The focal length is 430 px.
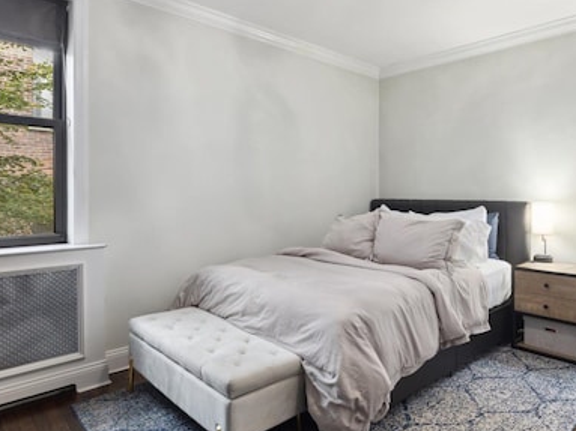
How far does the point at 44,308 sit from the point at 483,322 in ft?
9.03

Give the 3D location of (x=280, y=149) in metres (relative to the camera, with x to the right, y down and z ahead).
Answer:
(-0.05, -0.60, 3.93)

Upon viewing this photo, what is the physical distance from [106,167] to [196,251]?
0.89 m

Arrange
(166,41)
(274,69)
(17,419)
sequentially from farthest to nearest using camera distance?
(274,69) → (166,41) → (17,419)

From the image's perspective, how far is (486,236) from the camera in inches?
127

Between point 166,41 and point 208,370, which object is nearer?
point 208,370

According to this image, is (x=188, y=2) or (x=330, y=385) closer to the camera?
(x=330, y=385)

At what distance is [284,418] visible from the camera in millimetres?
1992

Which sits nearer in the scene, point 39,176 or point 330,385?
point 330,385

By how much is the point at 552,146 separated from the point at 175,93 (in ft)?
9.88

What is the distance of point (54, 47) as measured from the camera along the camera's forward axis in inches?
115

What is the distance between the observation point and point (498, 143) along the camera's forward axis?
12.0 ft

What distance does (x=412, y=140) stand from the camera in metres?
4.37

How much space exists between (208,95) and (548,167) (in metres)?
2.82

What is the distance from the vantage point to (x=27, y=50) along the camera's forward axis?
9.56 feet

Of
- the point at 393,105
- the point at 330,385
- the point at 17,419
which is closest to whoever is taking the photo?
the point at 330,385

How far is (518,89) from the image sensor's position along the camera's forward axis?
3.49 metres

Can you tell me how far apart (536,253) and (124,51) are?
3532 millimetres

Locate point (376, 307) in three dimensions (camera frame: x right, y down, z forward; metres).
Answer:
(0.46, 0.47, 2.18)

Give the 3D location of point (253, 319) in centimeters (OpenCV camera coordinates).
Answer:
(-17, 57, 243)

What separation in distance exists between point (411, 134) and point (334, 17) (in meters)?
1.53

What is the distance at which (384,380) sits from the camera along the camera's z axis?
6.45 feet

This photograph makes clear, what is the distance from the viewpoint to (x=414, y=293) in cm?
241
